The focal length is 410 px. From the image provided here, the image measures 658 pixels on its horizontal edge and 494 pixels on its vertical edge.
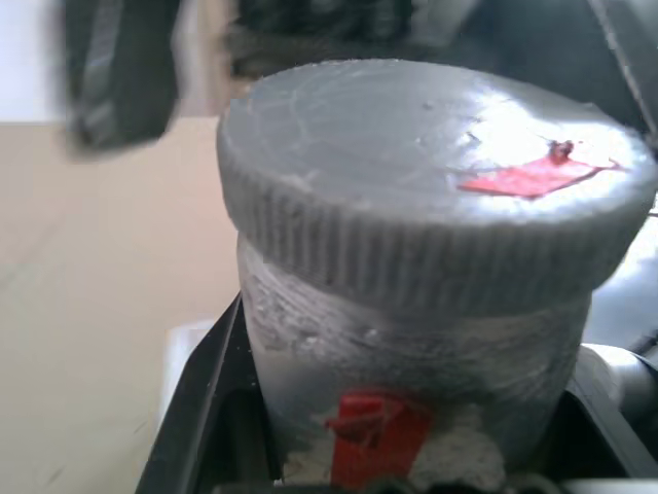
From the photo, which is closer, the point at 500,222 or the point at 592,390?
the point at 500,222

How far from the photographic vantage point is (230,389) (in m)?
0.061

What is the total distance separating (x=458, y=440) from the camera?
61 mm

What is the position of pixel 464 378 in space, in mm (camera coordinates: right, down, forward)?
(19, 18, 56)

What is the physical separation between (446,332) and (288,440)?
0.030 m

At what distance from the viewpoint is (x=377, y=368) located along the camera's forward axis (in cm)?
5.6

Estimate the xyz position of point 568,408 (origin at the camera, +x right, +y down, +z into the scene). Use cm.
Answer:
(3.9, 2.6, 6.5)

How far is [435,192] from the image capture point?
4.8 cm

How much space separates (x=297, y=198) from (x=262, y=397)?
1.31 inches

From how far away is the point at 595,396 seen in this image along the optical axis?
0.064 m

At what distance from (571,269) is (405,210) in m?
0.022

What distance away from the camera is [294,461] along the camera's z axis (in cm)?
6.2

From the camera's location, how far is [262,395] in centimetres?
6.3

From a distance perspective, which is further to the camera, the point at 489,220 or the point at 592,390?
the point at 592,390

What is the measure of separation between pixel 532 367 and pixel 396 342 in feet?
0.072

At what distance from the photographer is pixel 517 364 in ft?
0.188

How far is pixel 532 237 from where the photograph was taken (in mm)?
45

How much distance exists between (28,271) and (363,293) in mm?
380

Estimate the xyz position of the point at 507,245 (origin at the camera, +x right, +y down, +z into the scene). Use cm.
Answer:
(2.0, 0.0, 4.5)

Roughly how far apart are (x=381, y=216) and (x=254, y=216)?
0.058 ft
